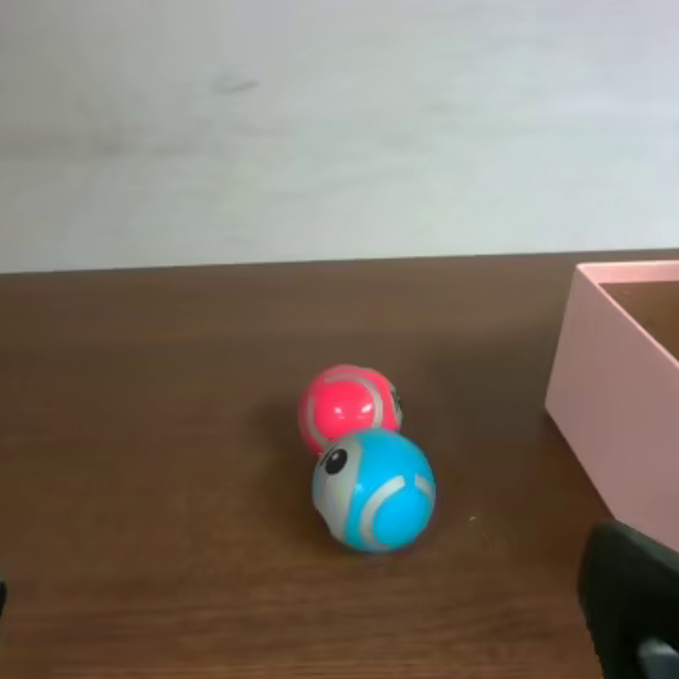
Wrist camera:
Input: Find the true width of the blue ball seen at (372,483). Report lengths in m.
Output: 0.053m
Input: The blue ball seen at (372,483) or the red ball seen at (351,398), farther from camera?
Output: the red ball
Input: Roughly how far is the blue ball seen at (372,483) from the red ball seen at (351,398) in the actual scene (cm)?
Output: 6.4cm
